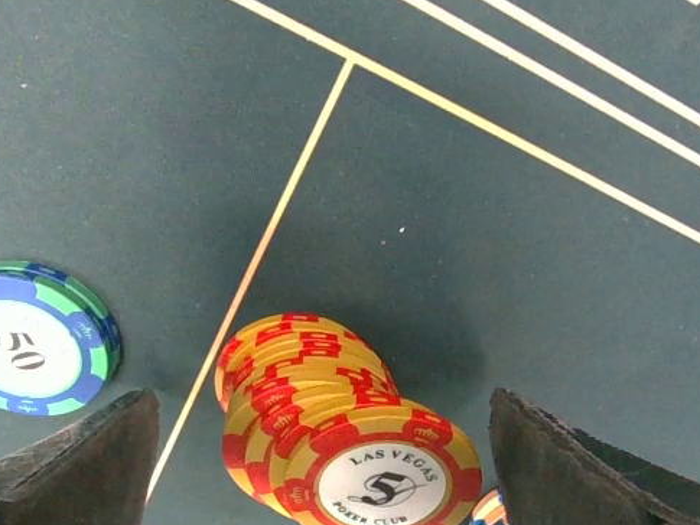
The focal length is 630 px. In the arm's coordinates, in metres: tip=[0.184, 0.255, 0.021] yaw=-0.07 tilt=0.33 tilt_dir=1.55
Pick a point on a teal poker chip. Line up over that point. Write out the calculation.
Teal poker chip: pixel (25, 338)
Going straight down, the gripper lands at: (319, 439)
Gap right in the image ≈ -0.067 m
Gap up in the image ≈ 0.024 m
Image right, in the arm's axes = (cos(yaw), sin(yaw)) = (cos(-0.07), sin(-0.07)) = (0.998, -0.070)
Image up, in the arm's axes = (-sin(yaw), cos(yaw)) = (0.070, 0.998)
Move = gap right × image right + gap up × image up = -0.067 × (0.998, -0.070) + 0.024 × (0.070, 0.998) = (-0.065, 0.029) m
Target = tip + move = (0.184, 0.255) + (-0.065, 0.029) = (0.119, 0.284) m
Length of the move = √((-0.065)² + 0.029²) = 0.071 m
Lined up already (within 0.02 m)? 0.071 ≥ 0.02, so no
